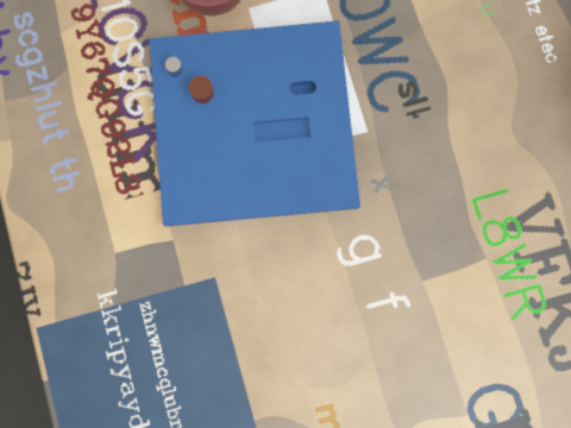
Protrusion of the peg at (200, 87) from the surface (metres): 0.01 metres
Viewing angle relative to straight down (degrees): 7°
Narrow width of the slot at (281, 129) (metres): 0.01 metres
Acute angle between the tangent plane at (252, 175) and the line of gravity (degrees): 90°
